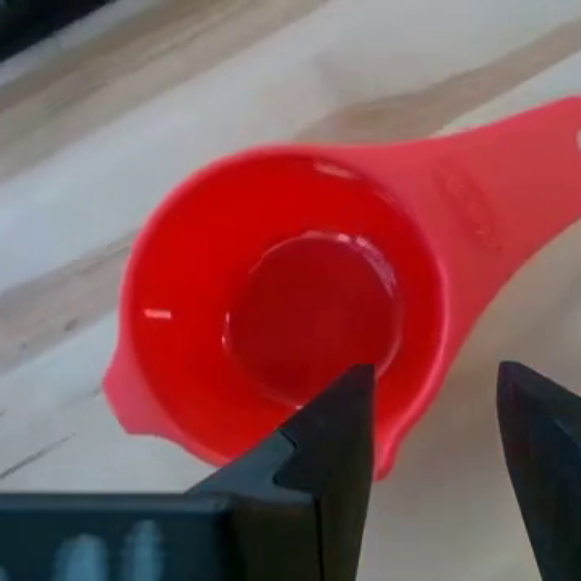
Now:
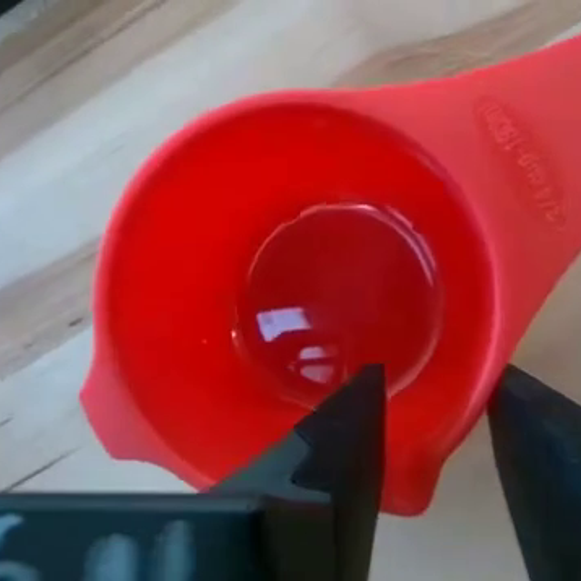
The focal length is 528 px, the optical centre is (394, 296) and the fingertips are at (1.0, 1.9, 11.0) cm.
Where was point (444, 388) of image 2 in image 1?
[402, 381]
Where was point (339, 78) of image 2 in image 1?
[309, 127]
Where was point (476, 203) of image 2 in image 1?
[431, 237]
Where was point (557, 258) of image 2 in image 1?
[493, 280]
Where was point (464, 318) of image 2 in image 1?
[416, 323]
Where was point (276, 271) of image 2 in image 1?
[265, 287]
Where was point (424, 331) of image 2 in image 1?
[382, 334]
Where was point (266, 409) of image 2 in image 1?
[252, 405]
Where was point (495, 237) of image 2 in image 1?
[446, 263]
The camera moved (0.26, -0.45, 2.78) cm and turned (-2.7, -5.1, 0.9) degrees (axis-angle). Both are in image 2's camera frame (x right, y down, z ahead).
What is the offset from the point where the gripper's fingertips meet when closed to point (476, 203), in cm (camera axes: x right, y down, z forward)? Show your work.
In image 1: (431, 237)
Lens distortion: small
Without the rotation = (431, 237) rotated by (2.7, 5.1, -0.9) degrees = (478, 210)
Shift in y = 210 - 203 = 7 px, too small to triangulate
Estimated depth ≈ 9.3 cm
Right of the camera = (x - centre x) * depth / focal length = (476 - 394) * 9.3 / 528 = 1.4 cm
Down from the camera = (y - centre y) * depth / focal length = (203 - 296) * 9.3 / 528 = -1.6 cm
From the fingertips = (right, down, depth) - fingertips = (1.4, -1.6, 9.3) - (1.0, 1.9, 11.0) = (0.4, -3.5, -1.7) cm
Between the fingers? no
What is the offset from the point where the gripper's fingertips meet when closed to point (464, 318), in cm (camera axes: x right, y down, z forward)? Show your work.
In image 1: (416, 323)
Lens distortion: small
Without the rotation = (416, 323) rotated by (2.7, 5.1, -0.9) degrees = (464, 297)
Shift in y = 297 - 318 = -21 px
Pixels from centre = 297 - 296 = 1 px
Depth = (focal length * move down - pixels from centre * move ahead) / shift = (528 * (-0.45) - 1 * 2.78) / (-21) = (-237.6 - 2.78) / (-21) = -240.38 / (-21) = 11.4 cm
Right of the camera = (x - centre x) * depth / focal length = (464 - 394) * 11.4 / 528 = 1.5 cm
Down from the camera = (y - centre y) * depth / focal length = (318 - 296) * 11.4 / 528 = 0.5 cm
From the fingertips = (right, down, depth) - fingertips = (1.5, 0.5, 11.4) - (1.0, 1.9, 11.0) = (0.5, -1.4, 0.4) cm
Between the fingers? maybe
